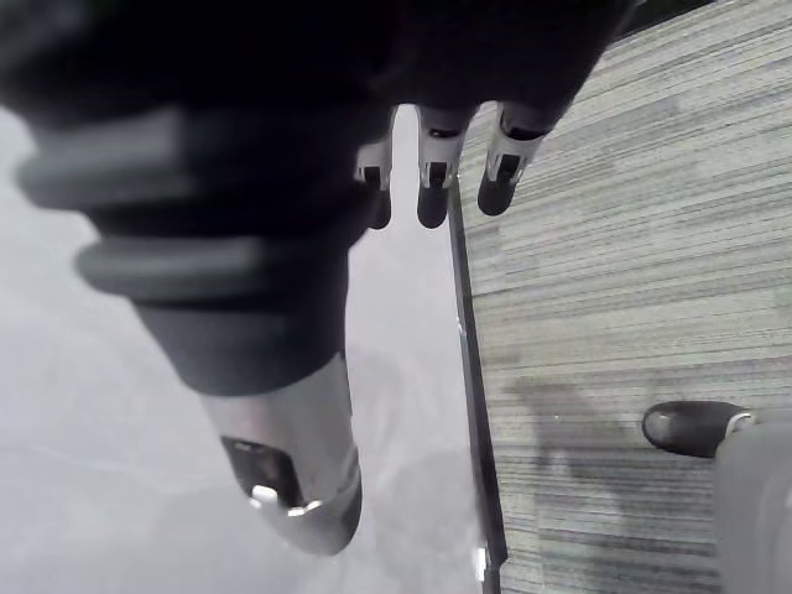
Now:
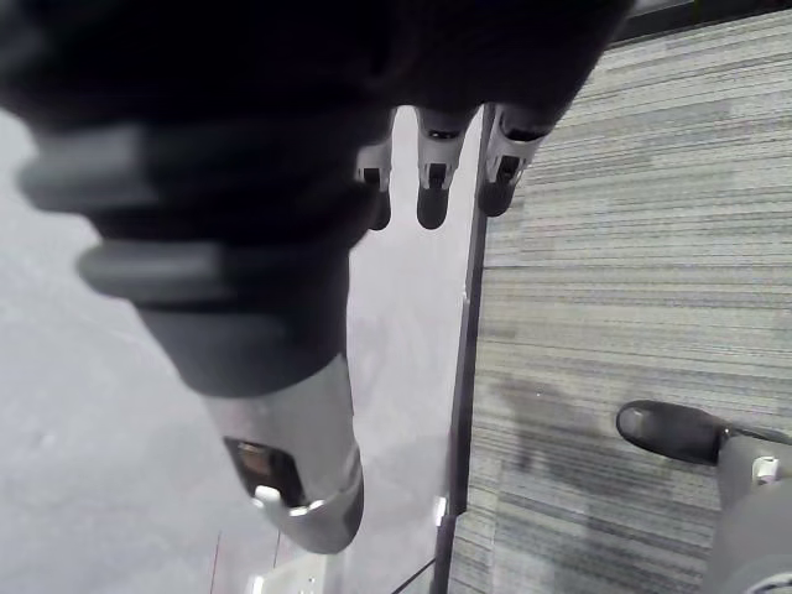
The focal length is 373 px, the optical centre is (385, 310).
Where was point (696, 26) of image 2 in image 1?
[628, 34]
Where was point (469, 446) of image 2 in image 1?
[497, 485]
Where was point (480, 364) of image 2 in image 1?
[490, 395]
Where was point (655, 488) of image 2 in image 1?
[699, 494]
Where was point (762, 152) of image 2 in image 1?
[720, 139]
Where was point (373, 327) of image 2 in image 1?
[374, 381]
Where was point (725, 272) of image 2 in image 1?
[713, 260]
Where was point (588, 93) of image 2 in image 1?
hidden
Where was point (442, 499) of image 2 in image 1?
[480, 549]
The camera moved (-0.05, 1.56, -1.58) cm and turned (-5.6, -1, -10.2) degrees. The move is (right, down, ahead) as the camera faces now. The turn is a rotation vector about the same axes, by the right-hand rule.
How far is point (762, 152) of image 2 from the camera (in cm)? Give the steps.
Match in image 1: (720, 139)
Lens distortion: too large to triangulate
Depth by eye ≈ 52.0 cm
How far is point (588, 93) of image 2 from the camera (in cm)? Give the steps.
Match in image 1: hidden, so can't triangulate
Depth by eye ≈ 67.6 cm
